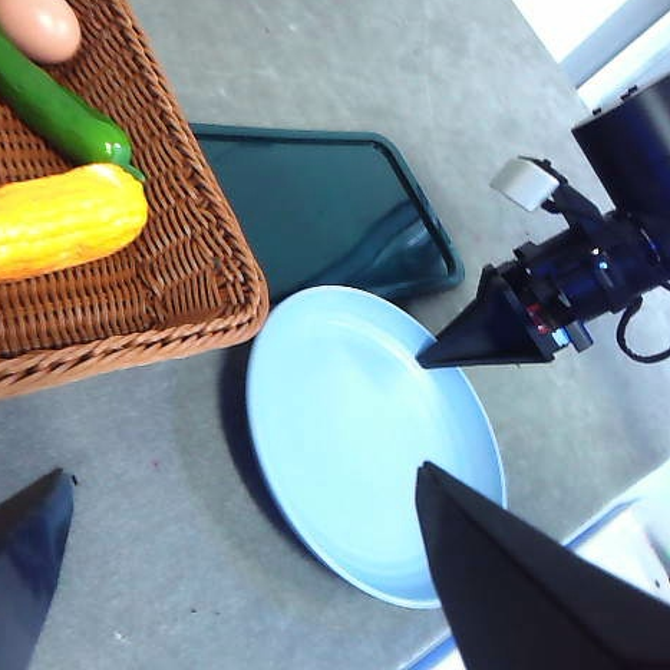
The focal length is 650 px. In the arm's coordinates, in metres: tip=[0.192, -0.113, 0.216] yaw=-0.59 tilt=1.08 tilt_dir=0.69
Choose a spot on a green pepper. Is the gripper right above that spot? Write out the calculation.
Green pepper: at (78, 131)
Going straight down, the gripper lands at: (21, 669)
Gap right in the image ≈ -0.033 m (measured in the arm's xy plane; from this camera angle, the point appears right of the landing spot)
Gap up in the image ≈ 0.258 m
Image right, in the arm's axes = (cos(yaw), sin(yaw)) = (cos(-0.59), sin(-0.59)) = (0.831, -0.556)
Image up, in the arm's axes = (-sin(yaw), cos(yaw)) = (0.556, 0.831)
Move = gap right × image right + gap up × image up = -0.033 × (0.831, -0.556) + 0.258 × (0.556, 0.831) = (0.116, 0.233) m
New position = tip + move = (0.192, -0.113) + (0.116, 0.233) = (0.308, 0.120) m
Length of the move = √(0.116² + 0.233²) = 0.260 m
Lined up (within 0.02 m)? 0.260 ≥ 0.02, so no
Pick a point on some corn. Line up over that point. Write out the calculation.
Corn: at (16, 231)
Going straight down, the gripper lands at: (21, 669)
Gap right in the image ≈ -0.050 m
Gap up in the image ≈ 0.161 m
Image right, in the arm's axes = (cos(yaw), sin(yaw)) = (cos(-0.59), sin(-0.59)) = (0.831, -0.556)
Image up, in the arm's axes = (-sin(yaw), cos(yaw)) = (0.556, 0.831)
Move = gap right × image right + gap up × image up = -0.050 × (0.831, -0.556) + 0.161 × (0.556, 0.831) = (0.048, 0.162) m
New position = tip + move = (0.192, -0.113) + (0.048, 0.162) = (0.240, 0.049) m
Length of the move = √(0.048² + 0.162²) = 0.169 m
Already lined up (within 0.02 m)? 0.169 ≥ 0.02, so no
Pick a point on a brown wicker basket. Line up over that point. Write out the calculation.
Brown wicker basket: at (182, 293)
Going straight down, the gripper lands at: (21, 669)
Gap right in the image ≈ 0.043 m
Gap up in the image ≈ 0.185 m
Image right, in the arm's axes = (cos(yaw), sin(yaw)) = (cos(-0.59), sin(-0.59)) = (0.831, -0.556)
Image up, in the arm's axes = (-sin(yaw), cos(yaw)) = (0.556, 0.831)
Move = gap right × image right + gap up × image up = 0.043 × (0.831, -0.556) + 0.185 × (0.556, 0.831) = (0.139, 0.130) m
New position = tip + move = (0.192, -0.113) + (0.139, 0.130) = (0.331, 0.017) m
Length of the move = √(0.139² + 0.130²) = 0.190 m
Already lined up (within 0.02 m)? 0.190 ≥ 0.02, so no
